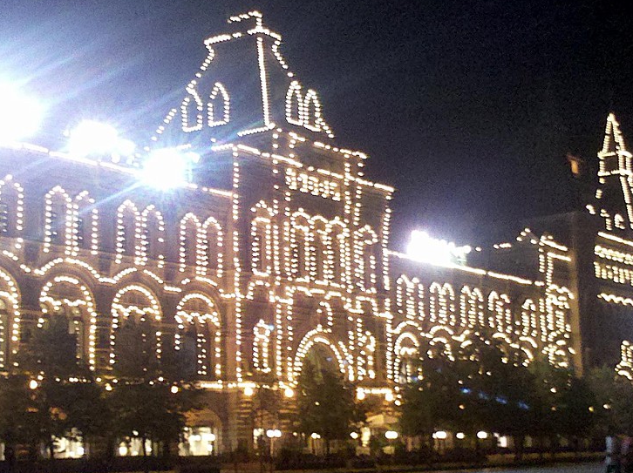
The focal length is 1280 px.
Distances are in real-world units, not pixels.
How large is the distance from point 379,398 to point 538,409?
9793mm

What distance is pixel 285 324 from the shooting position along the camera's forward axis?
6698cm

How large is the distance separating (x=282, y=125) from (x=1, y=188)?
795 inches

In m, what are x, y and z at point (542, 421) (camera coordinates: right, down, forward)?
(13.44, 10.98, 76.68)

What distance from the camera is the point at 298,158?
69.2 metres

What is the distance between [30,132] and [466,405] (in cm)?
2908

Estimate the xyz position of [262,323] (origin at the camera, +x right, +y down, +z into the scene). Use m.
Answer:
(-2.73, 4.44, 65.26)

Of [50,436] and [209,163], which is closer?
[50,436]

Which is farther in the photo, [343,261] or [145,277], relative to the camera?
[343,261]

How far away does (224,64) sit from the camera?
70411mm

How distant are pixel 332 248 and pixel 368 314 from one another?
474 centimetres

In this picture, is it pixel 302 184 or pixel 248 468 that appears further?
pixel 302 184

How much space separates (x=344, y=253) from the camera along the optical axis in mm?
72265

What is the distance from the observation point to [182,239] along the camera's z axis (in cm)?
6149

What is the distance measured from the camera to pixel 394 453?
6422 cm

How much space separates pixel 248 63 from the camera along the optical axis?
6913 centimetres

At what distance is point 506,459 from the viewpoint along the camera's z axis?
74.4 metres

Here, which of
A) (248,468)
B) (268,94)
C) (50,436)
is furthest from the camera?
(268,94)

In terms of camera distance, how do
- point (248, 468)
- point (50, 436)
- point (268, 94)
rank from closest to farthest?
point (50, 436), point (248, 468), point (268, 94)

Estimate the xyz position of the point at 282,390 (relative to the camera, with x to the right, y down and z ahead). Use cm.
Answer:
(-177, 791, 6577)

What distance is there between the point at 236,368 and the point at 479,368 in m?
15.9

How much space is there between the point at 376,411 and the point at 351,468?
1342 centimetres

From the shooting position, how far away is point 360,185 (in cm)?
7368
